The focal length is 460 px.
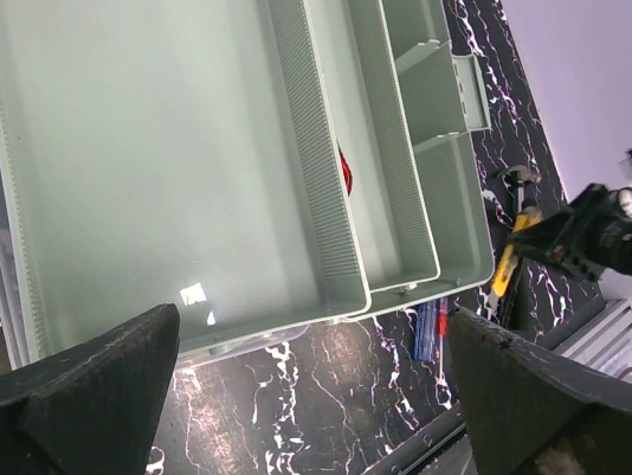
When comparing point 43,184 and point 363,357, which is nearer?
point 43,184

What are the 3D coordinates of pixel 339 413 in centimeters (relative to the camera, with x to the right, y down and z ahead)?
(2.6, 19.7, 50.7)

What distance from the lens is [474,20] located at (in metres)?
0.710

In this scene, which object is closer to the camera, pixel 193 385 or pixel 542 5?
pixel 193 385

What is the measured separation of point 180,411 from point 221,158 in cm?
26.8

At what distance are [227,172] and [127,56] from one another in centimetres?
8.3

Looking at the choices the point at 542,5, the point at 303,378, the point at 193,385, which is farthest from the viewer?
the point at 542,5

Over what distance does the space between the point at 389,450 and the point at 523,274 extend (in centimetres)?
33.0

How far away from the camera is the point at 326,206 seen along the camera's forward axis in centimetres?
28.3

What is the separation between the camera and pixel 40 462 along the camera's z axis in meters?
0.074

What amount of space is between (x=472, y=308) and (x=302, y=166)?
0.420 m

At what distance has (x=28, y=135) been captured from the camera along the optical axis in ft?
0.748

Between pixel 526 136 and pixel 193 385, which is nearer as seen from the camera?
pixel 193 385

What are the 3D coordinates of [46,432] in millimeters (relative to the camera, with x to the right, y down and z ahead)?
(-45, 33, 76)

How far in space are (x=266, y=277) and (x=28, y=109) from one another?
0.152 meters

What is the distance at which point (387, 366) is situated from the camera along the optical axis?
54.6cm

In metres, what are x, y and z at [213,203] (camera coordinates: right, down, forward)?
(-0.060, -0.020, 0.270)

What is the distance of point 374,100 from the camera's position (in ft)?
1.353

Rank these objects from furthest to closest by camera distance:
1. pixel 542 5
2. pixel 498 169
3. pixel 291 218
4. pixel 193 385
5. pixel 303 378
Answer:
pixel 542 5
pixel 498 169
pixel 303 378
pixel 193 385
pixel 291 218

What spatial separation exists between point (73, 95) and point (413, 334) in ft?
1.499

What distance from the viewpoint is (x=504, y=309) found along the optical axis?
64.9cm

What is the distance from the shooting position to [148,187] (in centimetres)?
25.3

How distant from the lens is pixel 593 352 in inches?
29.01
